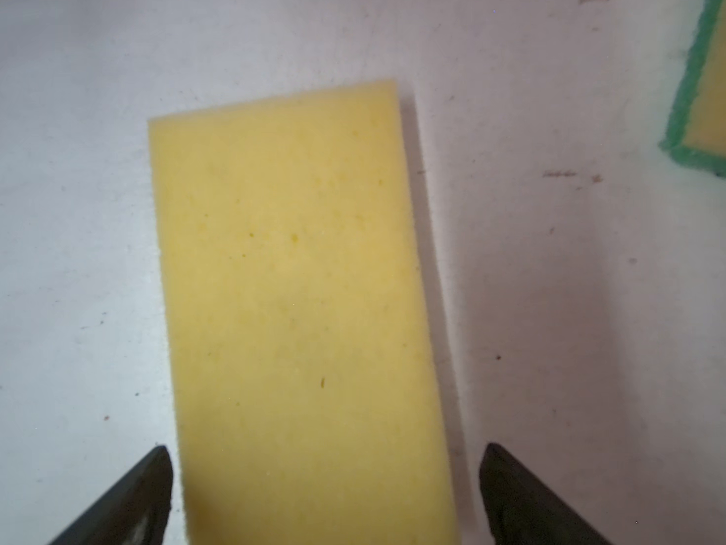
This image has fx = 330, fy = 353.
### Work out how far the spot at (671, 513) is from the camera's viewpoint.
About 11.0 cm.

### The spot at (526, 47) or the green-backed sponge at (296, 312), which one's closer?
The green-backed sponge at (296, 312).

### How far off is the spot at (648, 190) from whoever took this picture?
About 11.6 cm.

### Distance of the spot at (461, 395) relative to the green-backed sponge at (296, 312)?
About 5.9 cm.

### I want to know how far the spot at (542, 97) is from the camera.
About 11.6 cm.

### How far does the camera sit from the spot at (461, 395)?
About 10.8 cm.

